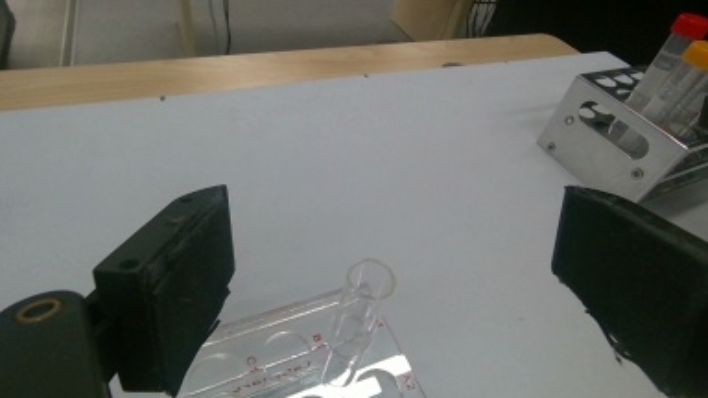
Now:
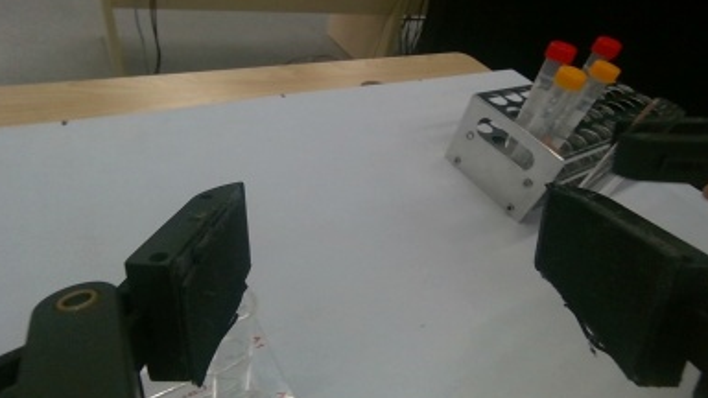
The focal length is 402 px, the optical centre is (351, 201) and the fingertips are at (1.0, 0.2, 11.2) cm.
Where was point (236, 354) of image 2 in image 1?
[357, 330]
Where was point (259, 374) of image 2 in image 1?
[379, 353]
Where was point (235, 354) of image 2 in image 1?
[353, 330]
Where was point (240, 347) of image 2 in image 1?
[359, 324]
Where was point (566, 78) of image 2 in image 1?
[702, 54]
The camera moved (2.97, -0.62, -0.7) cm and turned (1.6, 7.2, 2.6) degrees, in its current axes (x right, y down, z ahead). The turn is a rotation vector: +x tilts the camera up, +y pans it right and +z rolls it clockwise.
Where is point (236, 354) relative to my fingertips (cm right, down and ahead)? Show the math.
Match in image 1: (357, 330)
Lens distortion: small
With the camera's turn undone = (357, 330) rotated by (-1.6, -7.2, -2.6) degrees = (312, 344)
Shift in x = 312 - 236 = 76 px
Pixels from centre = 312 - 351 = -39 px
Depth = (focal length * move right - pixels from centre * move ahead) / shift = (402 * 2.97 - (-39) * (-0.7)) / 76 = (1193.94 - 27.3) / 76 = 1166.64 / 76 = 15.4 cm
Right of the camera = (x - centre x) * depth / focal length = (236 - 351) * 15.4 / 402 = -4.4 cm
Down from the camera = (y - centre y) * depth / focal length = (354 - 201) * 15.4 / 402 = 5.9 cm
Offset = (right, down, depth) - fingertips = (-4.4, 5.9, 15.4) - (1.0, 0.2, 11.2) = (-5.4, 5.7, 4.2) cm
Would closing now pinch that exact spot? no
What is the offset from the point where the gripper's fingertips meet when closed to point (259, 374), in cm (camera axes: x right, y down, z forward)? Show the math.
Match in image 1: (379, 353)
Lens distortion: small
With the camera's turn undone = (379, 353) rotated by (-1.6, -7.2, -2.6) degrees = (336, 365)
Shift in x = 336 - 259 = 77 px
Pixels from centre = 336 - 351 = -15 px
Depth = (focal length * move right - pixels from centre * move ahead) / shift = (402 * 2.97 - (-15) * (-0.7)) / 77 = (1193.94 - 10.5) / 77 = 1183.44 / 77 = 15.4 cm
Right of the camera ≈ -3.6 cm
Down from the camera ≈ 6.7 cm
Offset = (right, down, depth) - fingertips = (-3.6, 6.7, 15.4) - (1.0, 0.2, 11.2) = (-4.6, 6.5, 4.2) cm
Would closing now pinch that exact spot? no
